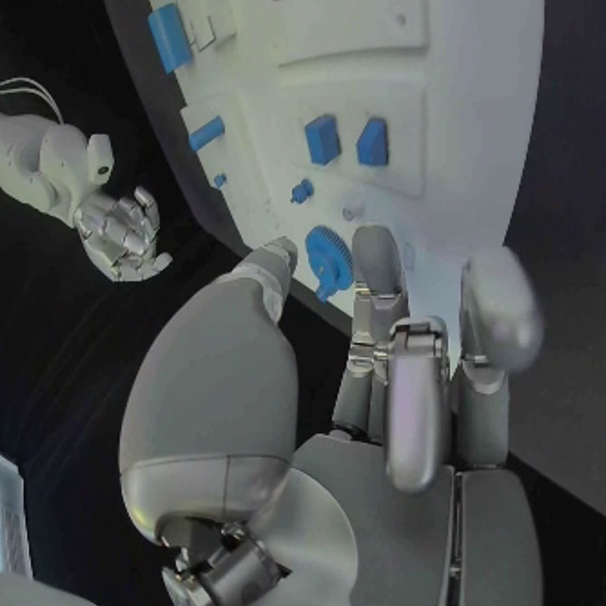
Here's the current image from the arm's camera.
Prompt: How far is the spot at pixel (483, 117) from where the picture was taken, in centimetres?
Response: 8.0 centimetres.

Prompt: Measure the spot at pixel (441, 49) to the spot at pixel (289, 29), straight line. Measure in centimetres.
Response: 9.4 centimetres.

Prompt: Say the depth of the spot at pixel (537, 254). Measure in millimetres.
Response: 95 millimetres.

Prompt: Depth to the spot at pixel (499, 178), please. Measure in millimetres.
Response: 90 millimetres.

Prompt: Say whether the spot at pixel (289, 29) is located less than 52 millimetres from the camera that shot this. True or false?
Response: False.

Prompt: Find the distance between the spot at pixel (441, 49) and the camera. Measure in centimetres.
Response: 7.6 centimetres.

